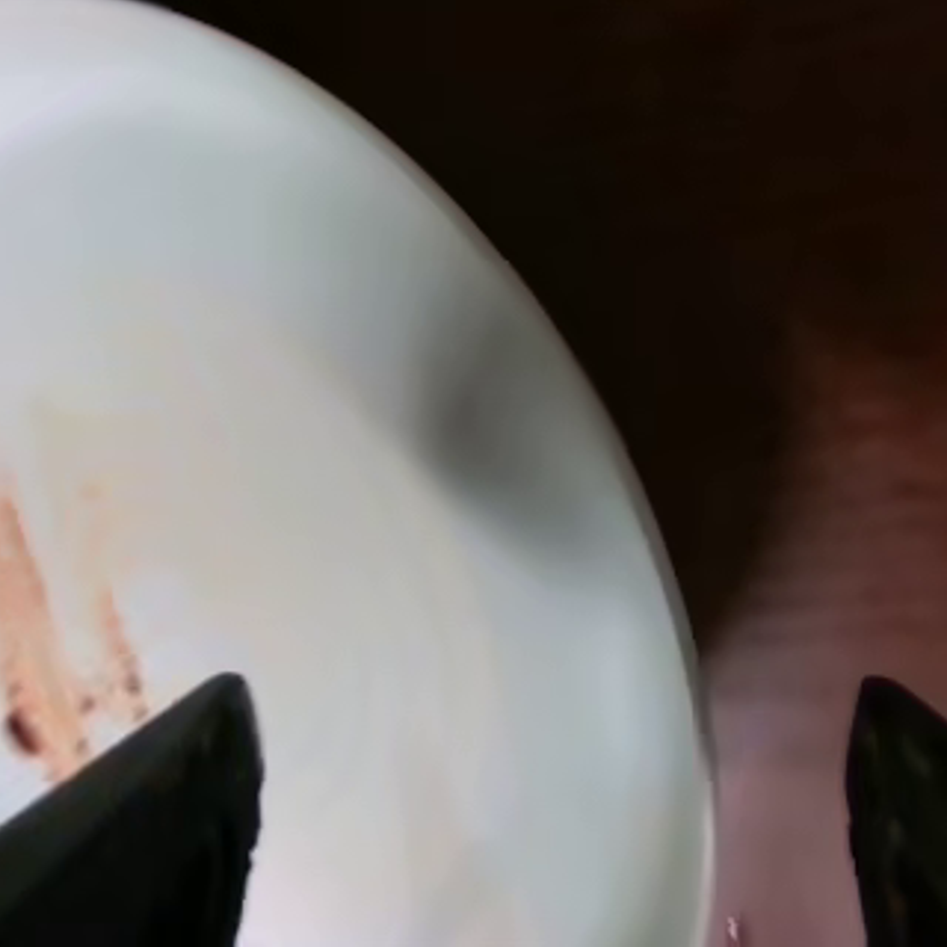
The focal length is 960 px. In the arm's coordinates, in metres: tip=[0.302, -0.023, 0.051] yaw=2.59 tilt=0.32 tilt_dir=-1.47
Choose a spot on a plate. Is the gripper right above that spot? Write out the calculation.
Plate: pixel (199, 415)
Spot straight below the gripper: (598, 613)
Offset right in the picture: about -0.066 m
Offset up in the picture: about 0.023 m
Picture right, in the arm's axes = (cos(yaw), sin(yaw)) = (cos(2.59), sin(2.59)) = (-0.852, 0.524)
Picture up, in the arm's axes = (-sin(yaw), cos(yaw)) = (-0.524, -0.852)
Move = offset right * picture right + offset up * picture up = -0.066 * (-0.852, 0.524) + 0.023 * (-0.524, -0.852) = (0.044, -0.054) m
Goal = tip + move = (0.302, -0.023) + (0.044, -0.054) = (0.346, -0.077) m
Length of the move = sqrt(0.044^2 + (-0.054)^2) = 0.070 m
Lined up (within 0.02 m)? 0.070 >= 0.02, so no
